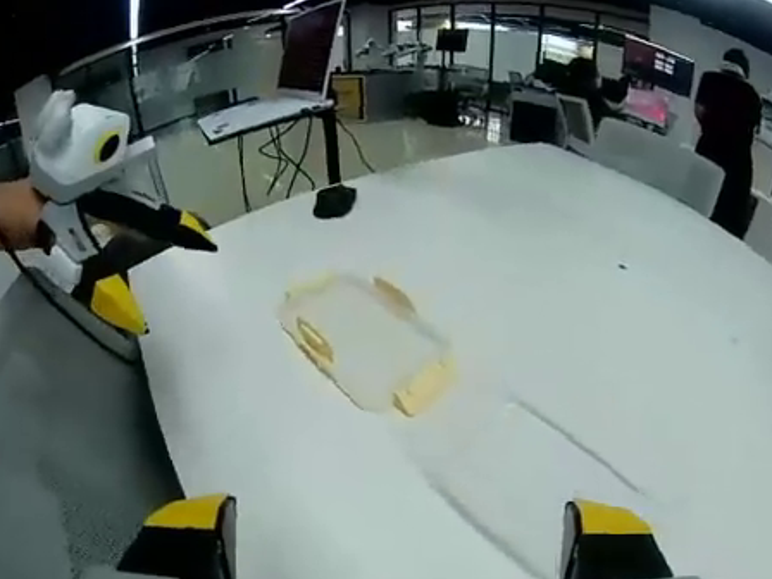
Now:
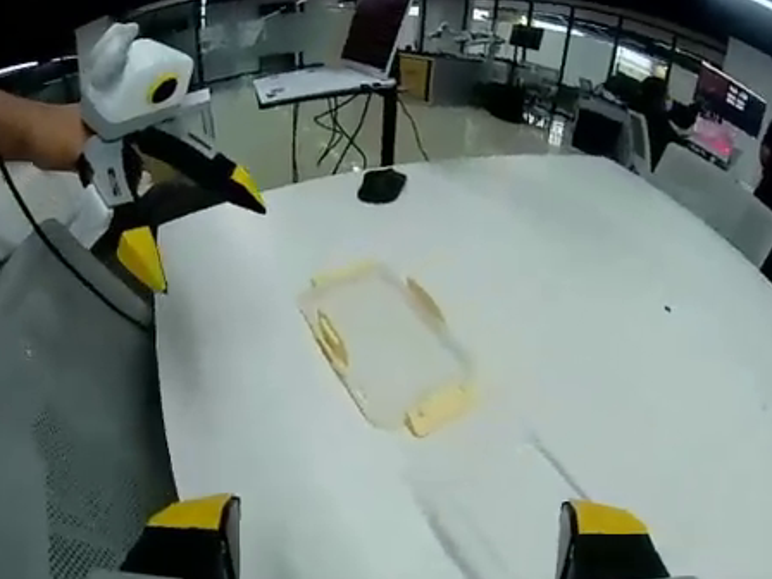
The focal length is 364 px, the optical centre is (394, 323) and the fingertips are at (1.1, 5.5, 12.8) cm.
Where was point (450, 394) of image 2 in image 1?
[432, 371]
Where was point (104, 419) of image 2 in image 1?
[107, 448]
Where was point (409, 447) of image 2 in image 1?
[401, 425]
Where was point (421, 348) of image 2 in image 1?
[397, 337]
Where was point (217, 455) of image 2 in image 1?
[221, 465]
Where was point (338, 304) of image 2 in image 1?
[314, 310]
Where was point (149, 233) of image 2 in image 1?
[120, 279]
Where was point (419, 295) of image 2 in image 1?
[388, 291]
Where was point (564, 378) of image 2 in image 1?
[536, 342]
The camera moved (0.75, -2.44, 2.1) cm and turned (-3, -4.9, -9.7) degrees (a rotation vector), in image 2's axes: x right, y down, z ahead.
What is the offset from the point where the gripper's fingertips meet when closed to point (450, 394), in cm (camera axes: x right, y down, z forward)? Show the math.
In image 1: (432, 371)
Lens distortion: small
Corrected for the turn = (432, 371) rotated by (3, 4.9, 9.7) degrees = (456, 361)
Disparity in y = 361 − 394 = -33 px
Pixels from centre = 361 − 323 = 38 px
Depth = (focal length × move down − pixels from centre × move ahead) / disparity = (364 × (-2.44) − 38 × 2.1) / (-33) = (-888.16 − 79.8) / (-33) = -967.96 / (-33) = 29.3 cm
Right of the camera ≈ 4.7 cm
Down from the camera ≈ 5.8 cm
From the fingertips = (right, down, depth) − fingertips = (4.7, 5.8, 29.3) − (1.1, 5.5, 12.8) = (3.6, 0.3, 16.5) cm
Between the fingers? no
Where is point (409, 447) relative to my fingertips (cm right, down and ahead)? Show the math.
In image 1: (401, 425)
Lens distortion: small
Corrected for the turn = (401, 425) rotated by (3, 4.9, 9.7) degrees = (416, 407)
Disparity in y = 407 − 447 = -40 px
Pixels from centre = 407 − 323 = 84 px
Depth = (focal length × move down − pixels from centre × move ahead) / disparity = (364 × (-2.44) − 84 × 2.1) / (-40) = (-888.16 − 176.4) / (-40) = -1064.56 / (-40) = 26.6 cm
Right of the camera ≈ 1.1 cm
Down from the camera ≈ 9.4 cm
From the fingertips = (right, down, depth) − fingertips = (1.1, 9.4, 26.6) − (1.1, 5.5, 12.8) = (0.0, 3.9, 13.8) cm
Between the fingers? no
